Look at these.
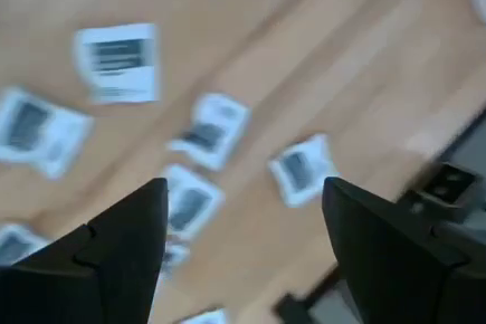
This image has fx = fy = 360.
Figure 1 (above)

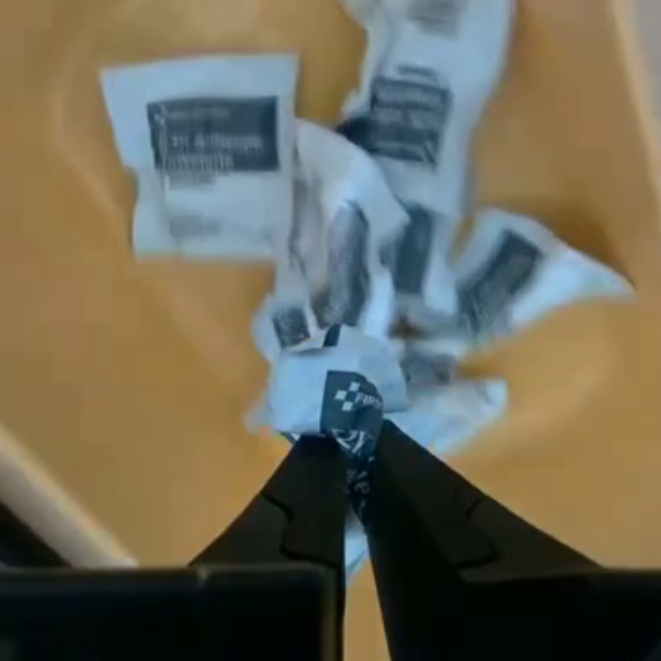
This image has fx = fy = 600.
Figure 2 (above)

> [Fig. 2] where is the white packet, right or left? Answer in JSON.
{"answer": "left"}
